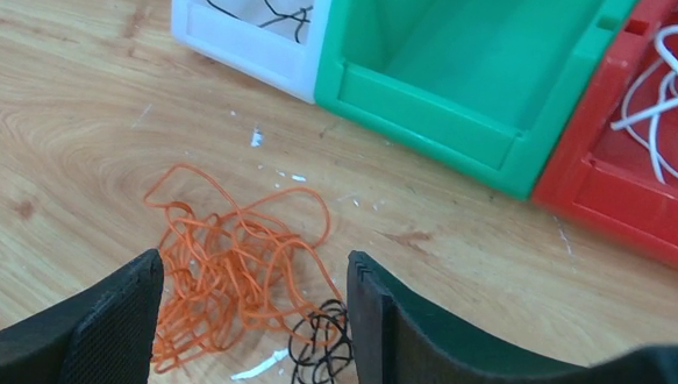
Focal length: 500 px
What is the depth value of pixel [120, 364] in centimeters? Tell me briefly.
Looks like 10.1 centimetres.
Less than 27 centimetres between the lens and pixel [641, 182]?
yes
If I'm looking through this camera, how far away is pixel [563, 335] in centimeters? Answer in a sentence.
The camera is 23.4 centimetres from pixel [563, 335].
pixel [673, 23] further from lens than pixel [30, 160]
no
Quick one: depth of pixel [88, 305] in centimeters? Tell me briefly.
Estimated at 9.4 centimetres.
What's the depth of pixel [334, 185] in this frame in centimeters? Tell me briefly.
Estimated at 28.8 centimetres.
